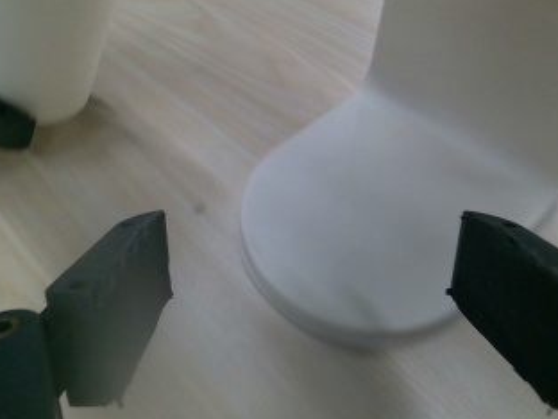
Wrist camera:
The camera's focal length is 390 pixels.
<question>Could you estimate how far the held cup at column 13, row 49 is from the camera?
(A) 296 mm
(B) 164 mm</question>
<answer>(B) 164 mm</answer>
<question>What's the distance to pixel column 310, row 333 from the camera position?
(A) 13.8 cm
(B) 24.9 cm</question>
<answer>(A) 13.8 cm</answer>
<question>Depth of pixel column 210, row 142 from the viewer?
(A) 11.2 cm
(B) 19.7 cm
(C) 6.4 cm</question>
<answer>(B) 19.7 cm</answer>
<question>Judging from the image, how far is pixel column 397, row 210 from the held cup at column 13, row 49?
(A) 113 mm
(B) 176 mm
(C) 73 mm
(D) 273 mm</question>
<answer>(B) 176 mm</answer>
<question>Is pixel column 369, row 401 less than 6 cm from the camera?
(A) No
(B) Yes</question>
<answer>(A) No</answer>
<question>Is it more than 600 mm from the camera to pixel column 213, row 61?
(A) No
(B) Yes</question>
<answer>(A) No</answer>
